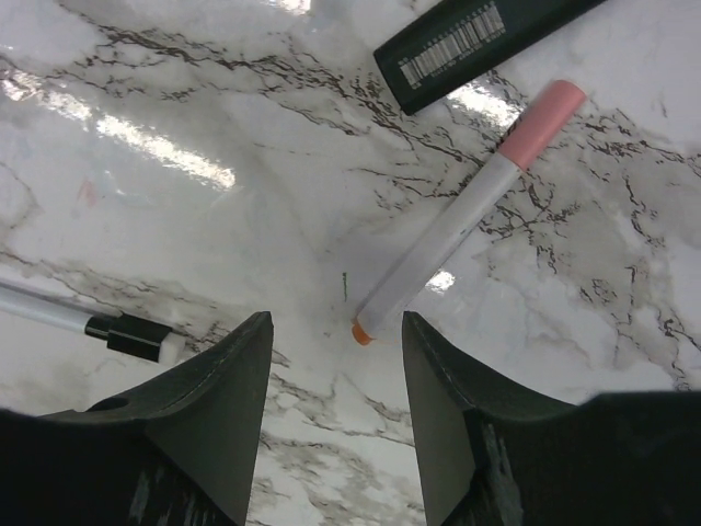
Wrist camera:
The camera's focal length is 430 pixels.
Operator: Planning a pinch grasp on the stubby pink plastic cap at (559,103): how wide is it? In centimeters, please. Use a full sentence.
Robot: The stubby pink plastic cap at (559,103) measures 1.3 cm across.
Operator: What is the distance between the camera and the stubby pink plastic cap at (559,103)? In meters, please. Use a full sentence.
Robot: The stubby pink plastic cap at (559,103) appears at a camera distance of 0.143 m.
